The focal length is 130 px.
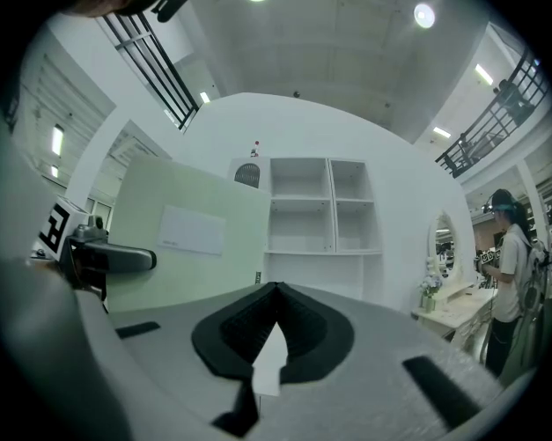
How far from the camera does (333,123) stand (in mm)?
1247

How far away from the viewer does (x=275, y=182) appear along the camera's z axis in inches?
43.34

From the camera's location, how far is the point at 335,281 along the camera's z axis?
2.826ft

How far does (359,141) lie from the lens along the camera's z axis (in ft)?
3.748

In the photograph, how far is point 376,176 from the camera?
1.017 meters

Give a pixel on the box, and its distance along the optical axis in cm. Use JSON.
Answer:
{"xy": [191, 233], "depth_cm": 16.1}

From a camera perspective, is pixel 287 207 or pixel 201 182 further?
pixel 287 207

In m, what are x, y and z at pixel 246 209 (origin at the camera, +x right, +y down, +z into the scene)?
(-0.048, -0.019, 0.212)

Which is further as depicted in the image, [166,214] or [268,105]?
[268,105]

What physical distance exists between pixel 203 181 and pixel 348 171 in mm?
1041

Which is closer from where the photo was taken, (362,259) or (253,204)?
(253,204)

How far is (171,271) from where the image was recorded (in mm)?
140

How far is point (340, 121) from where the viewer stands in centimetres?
125.0

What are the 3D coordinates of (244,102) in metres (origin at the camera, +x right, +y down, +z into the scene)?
(-0.481, -1.778, 1.580)

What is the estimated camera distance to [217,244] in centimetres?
18.1

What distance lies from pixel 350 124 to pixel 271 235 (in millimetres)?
1547

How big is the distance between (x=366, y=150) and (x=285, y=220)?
110.1 centimetres

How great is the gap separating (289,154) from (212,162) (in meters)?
0.807
